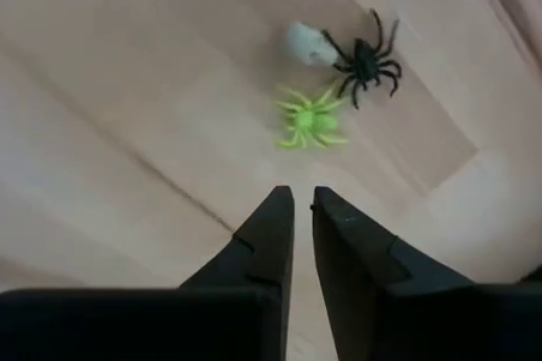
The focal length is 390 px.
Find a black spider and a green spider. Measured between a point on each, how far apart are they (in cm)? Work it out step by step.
Black spider: at (365, 66), depth ≈ 13.6 cm
Green spider: at (312, 120), depth ≈ 14.3 cm
Offset in the image plane ≈ 2.5 cm
Depth offset = 14.3 - 13.6 = 0.7 cm
Distance = √(offset in the image plane² + depth offset²) = √(2.5² + 0.7²) = 2.6 cm
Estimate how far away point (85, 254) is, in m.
0.159
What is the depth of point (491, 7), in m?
0.135
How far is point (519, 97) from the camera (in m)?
0.150
